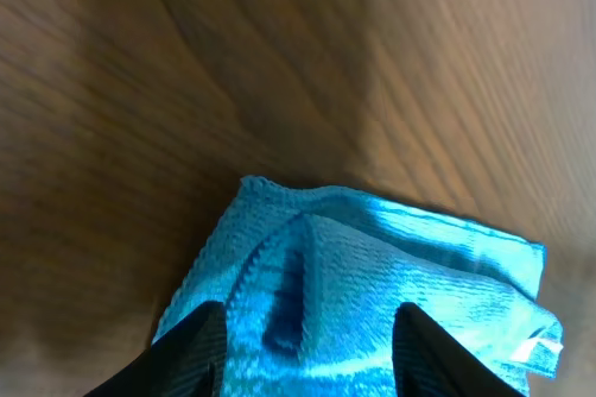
**How far should I advance the hand so its fingertips are level with the cloth at pixel (322, 254)?**
0.022 m

**From the hand camera, give the cloth at pixel (322, 254)'s vertical offset from the gripper centerline.**
up: 0.004 m

**Sideways distance, fingertips to the cloth at pixel (322, 254)?**
right: 0.006 m

